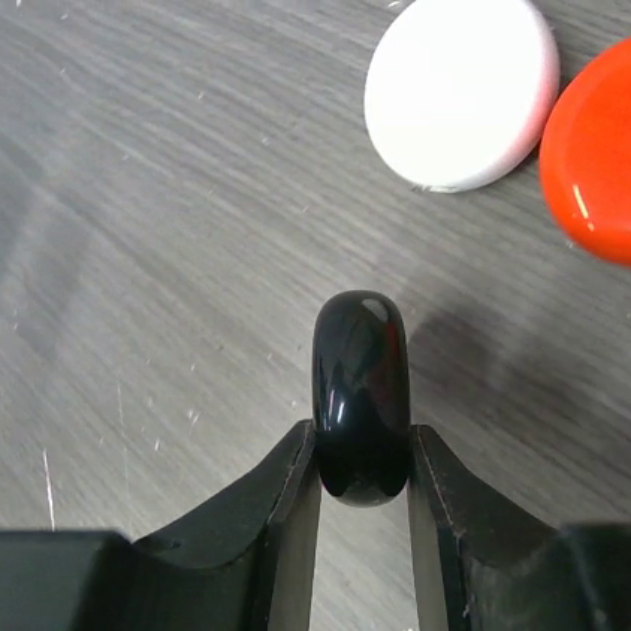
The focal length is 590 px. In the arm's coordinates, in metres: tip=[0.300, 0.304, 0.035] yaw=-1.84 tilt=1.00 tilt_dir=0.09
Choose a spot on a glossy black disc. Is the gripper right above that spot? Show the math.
Glossy black disc: at (361, 392)
Going straight down, the gripper lands at: (403, 430)
Error right in the picture ~ 0.016 m (measured parallel to the ground, though from here the point appears left of the landing spot)
Error up in the picture ~ 0.012 m
Picture right, in the arm's axes = (cos(yaw), sin(yaw)) = (cos(-1.84), sin(-1.84)) = (-0.266, -0.964)
Picture up, in the arm's axes = (-sin(yaw), cos(yaw)) = (0.964, -0.266)
Move = error right * picture right + error up * picture up = 0.016 * (-0.266, -0.964) + 0.012 * (0.964, -0.266) = (0.007, -0.019) m
New position = tip + move = (0.300, 0.304) + (0.007, -0.019) = (0.307, 0.285) m
Length of the move = sqrt(0.007**2 + (-0.019)**2) = 0.02025 m
Lined up (within 0.02 m)? 0.02025 >= 0.02, so no
